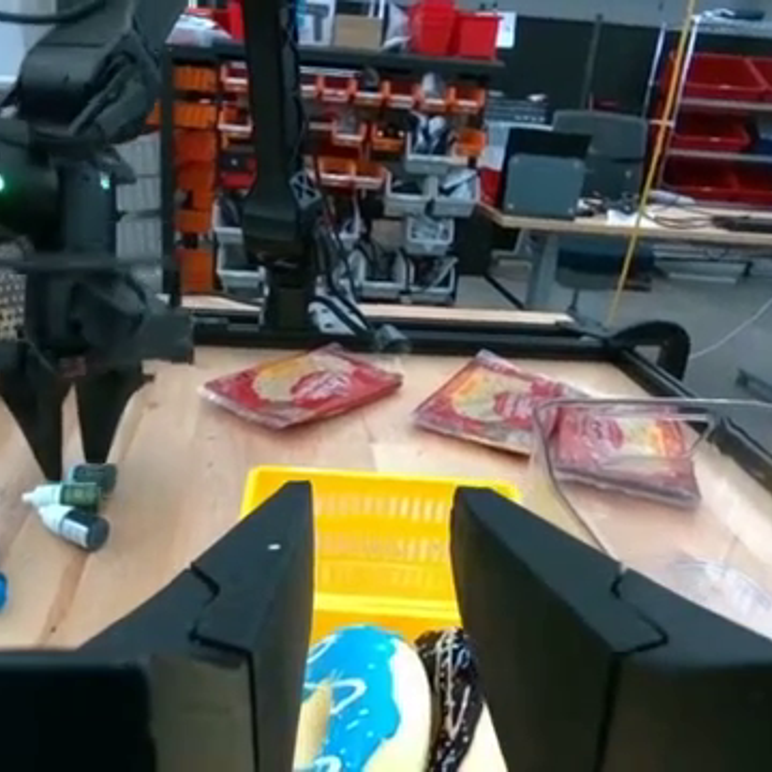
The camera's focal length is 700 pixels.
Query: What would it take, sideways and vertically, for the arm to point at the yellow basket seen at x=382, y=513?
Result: right: 0.03 m; down: 0.15 m
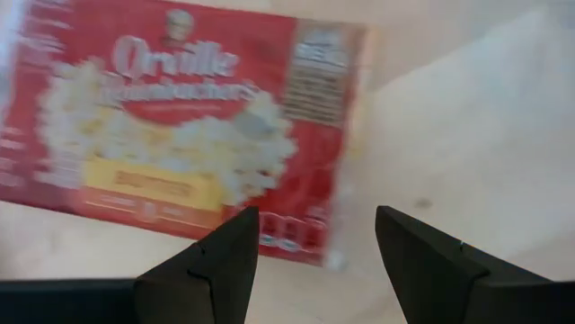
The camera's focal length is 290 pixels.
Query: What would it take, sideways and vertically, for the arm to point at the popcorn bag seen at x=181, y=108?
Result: left: 0.05 m; up: 0.04 m
